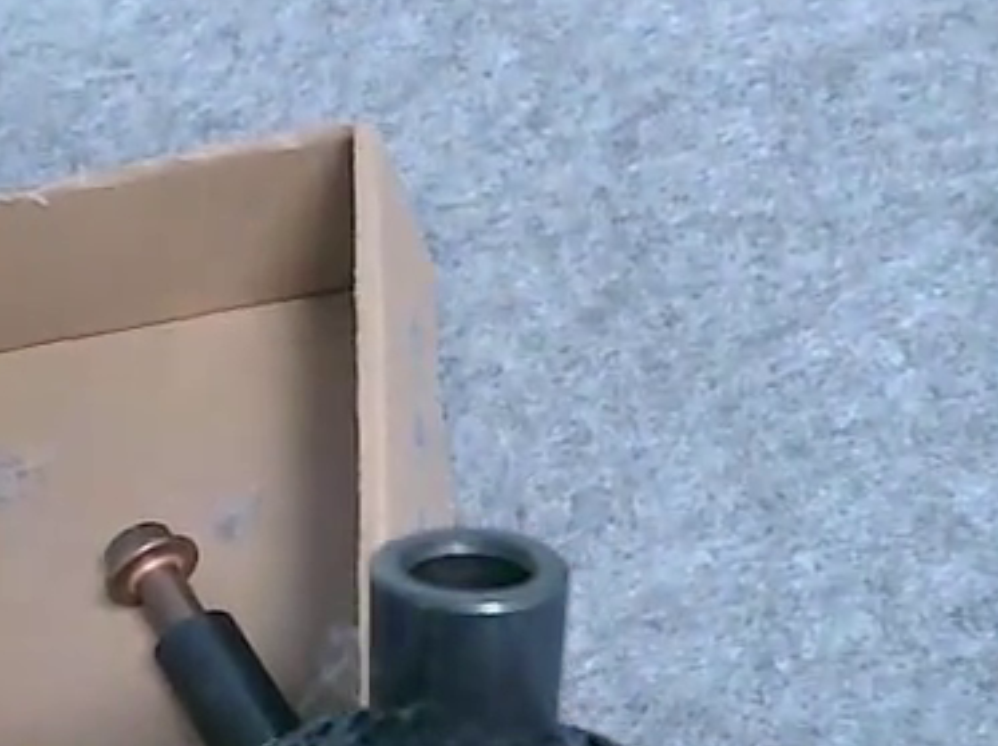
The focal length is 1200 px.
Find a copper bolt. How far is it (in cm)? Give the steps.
Pixel: (151, 560)
Endpoints: (147, 522), (157, 631)
Size in the image = sqrt((157 - 147)^2 + (631 - 522)^2) = 109 px
Real size: about 2.4 cm
Distance from the camera = focal length * real size / size in the image = 1200 * 2.4 / 109 = 26.4 cm
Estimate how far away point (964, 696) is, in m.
0.229
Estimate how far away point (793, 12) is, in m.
0.310
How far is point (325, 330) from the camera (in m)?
0.292
